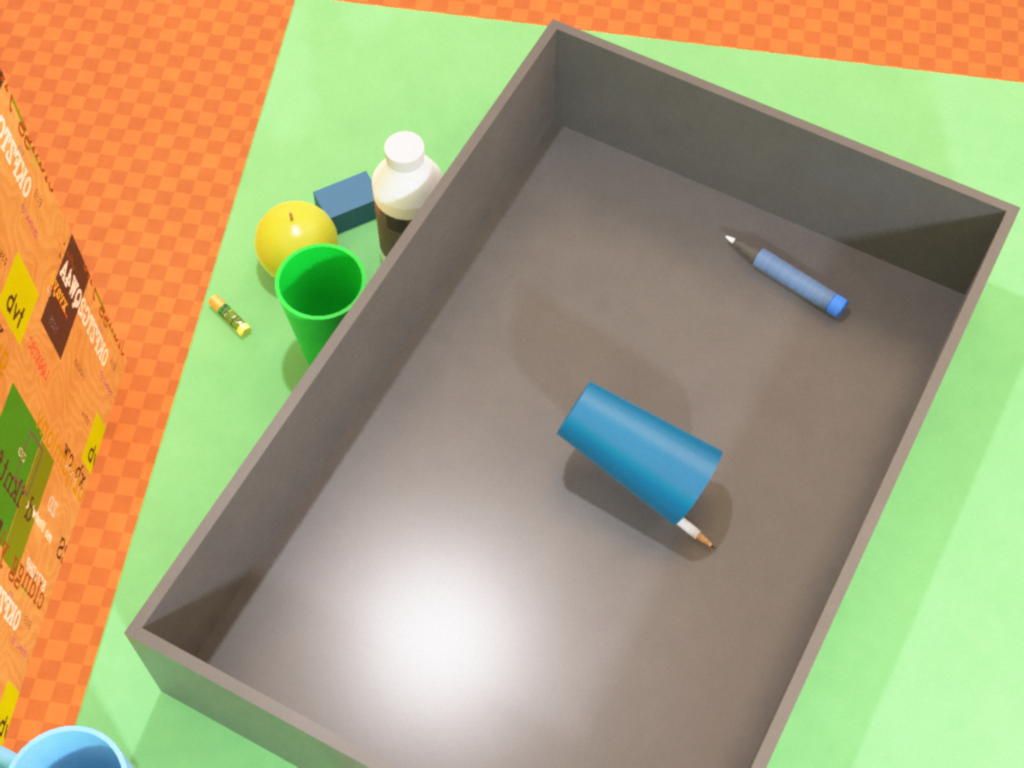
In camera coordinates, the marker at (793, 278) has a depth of 1.22 metres.
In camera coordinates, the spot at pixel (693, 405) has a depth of 1.18 metres.
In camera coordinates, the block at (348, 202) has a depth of 1.25 metres.
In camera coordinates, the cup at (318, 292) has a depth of 1.18 metres.
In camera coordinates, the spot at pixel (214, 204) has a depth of 2.25 metres.
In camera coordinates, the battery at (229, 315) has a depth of 1.21 metres.
